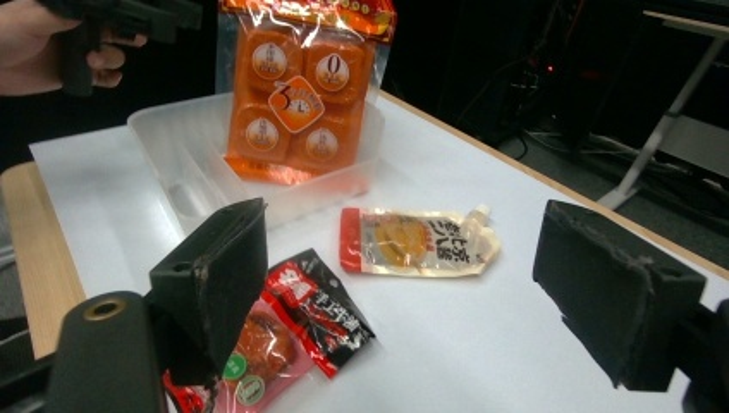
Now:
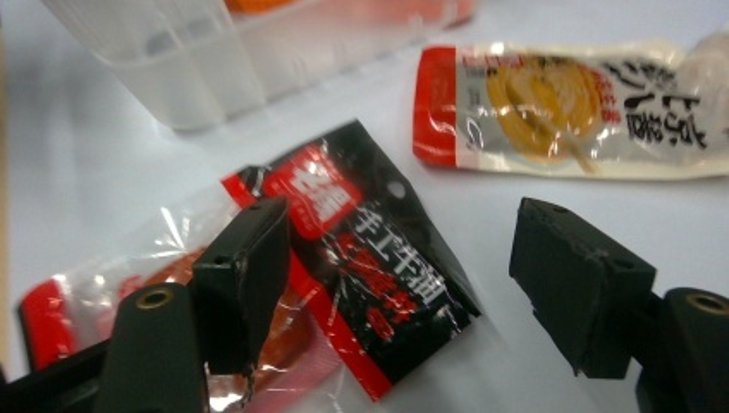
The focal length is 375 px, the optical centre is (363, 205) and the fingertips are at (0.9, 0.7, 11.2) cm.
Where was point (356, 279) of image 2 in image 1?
[318, 324]
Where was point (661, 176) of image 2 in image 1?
[450, 275]
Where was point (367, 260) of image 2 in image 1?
[322, 315]
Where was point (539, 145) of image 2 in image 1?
[399, 261]
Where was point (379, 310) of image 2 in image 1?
[329, 336]
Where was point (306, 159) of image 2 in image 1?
[287, 268]
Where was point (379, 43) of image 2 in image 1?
[318, 203]
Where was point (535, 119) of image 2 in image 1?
[397, 248]
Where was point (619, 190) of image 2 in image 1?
[435, 282]
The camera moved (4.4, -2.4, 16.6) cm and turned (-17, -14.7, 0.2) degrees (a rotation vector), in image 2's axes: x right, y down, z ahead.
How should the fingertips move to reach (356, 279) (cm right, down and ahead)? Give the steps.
Match in image 1: (318, 324)
Lens distortion: small
Without the rotation = (318, 324) rotated by (17, 14.7, -0.2) degrees = (416, 209)
Shift in y = 209 - 279 = -70 px
Pixels from centre = 209 - 205 = 4 px
Depth = (focal length * move down - pixels from centre * move ahead) / shift = (375 * (-2.4) - 4 * 16.6) / (-70) = (-900 - 66.4) / (-70) = -966.4 / (-70) = 13.8 cm
Right of the camera = (x - centre x) * depth / focal length = (356 - 363) * 13.8 / 375 = -0.3 cm
Down from the camera = (y - centre y) * depth / focal length = (279 - 205) * 13.8 / 375 = 2.7 cm
From the fingertips = (right, down, depth) - fingertips = (-0.3, 2.7, 13.8) - (0.9, 0.7, 11.2) = (-1.2, 2.0, 2.6) cm
Would the fingertips close on that exact spot? no
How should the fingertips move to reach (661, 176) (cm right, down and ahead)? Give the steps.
Match in image 1: (450, 275)
Lens distortion: small
Without the rotation = (450, 275) rotated by (17, 14.7, -0.2) degrees = (559, 163)
Shift in x = 559 - 661 = -102 px
Pixels from centre = 559 - 363 = 196 px
Depth = (focal length * move right - pixels from centre * move ahead) / shift = (375 * 4.4 - 196 * 16.6) / (-102) = (1650 - 3253.6) / (-102) = -1603.6 / (-102) = 15.7 cm
Right of the camera = (x - centre x) * depth / focal length = (661 - 363) * 15.7 / 375 = 12.5 cm
Down from the camera = (y - centre y) * depth / focal length = (176 - 205) * 15.7 / 375 = -1.2 cm
From the fingertips = (right, down, depth) - fingertips = (12.5, -1.2, 15.7) - (0.9, 0.7, 11.2) = (11.6, -1.9, 4.5) cm
Would the fingertips close on that exact spot? no
